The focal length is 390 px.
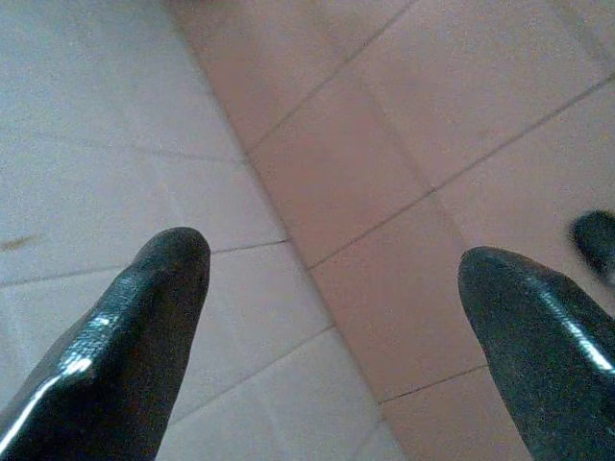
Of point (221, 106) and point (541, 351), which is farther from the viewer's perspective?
point (221, 106)

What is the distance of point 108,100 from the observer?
584mm

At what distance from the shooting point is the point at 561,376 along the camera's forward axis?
0.063 meters

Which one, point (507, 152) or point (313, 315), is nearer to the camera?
point (507, 152)

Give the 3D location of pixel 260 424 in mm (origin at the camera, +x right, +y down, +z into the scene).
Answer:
(-68, 253, 505)

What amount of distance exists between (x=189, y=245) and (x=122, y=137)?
1.823ft

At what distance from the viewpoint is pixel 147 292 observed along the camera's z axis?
66 mm

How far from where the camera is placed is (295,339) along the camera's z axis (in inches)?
25.77

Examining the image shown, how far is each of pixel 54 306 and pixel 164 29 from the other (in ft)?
2.391

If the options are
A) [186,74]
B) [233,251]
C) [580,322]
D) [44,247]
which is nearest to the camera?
[580,322]

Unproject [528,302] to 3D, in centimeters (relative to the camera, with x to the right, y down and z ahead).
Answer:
(4.0, 1.3, 7.1)

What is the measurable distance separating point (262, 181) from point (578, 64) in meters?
0.577

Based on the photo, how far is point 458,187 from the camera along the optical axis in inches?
25.26

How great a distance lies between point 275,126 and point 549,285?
782 mm

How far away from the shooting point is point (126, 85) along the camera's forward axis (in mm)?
637

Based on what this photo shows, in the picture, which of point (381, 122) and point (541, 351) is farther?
point (381, 122)

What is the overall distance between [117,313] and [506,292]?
0.073 m

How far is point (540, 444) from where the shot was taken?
0.069 metres

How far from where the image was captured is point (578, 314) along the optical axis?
0.063 m

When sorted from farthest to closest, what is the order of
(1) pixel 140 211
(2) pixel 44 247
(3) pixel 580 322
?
(1) pixel 140 211
(2) pixel 44 247
(3) pixel 580 322

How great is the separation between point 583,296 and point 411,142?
641 millimetres

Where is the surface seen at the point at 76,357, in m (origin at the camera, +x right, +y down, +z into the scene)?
(-0.034, 0.018, 0.055)

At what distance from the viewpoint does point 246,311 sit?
58.8 cm
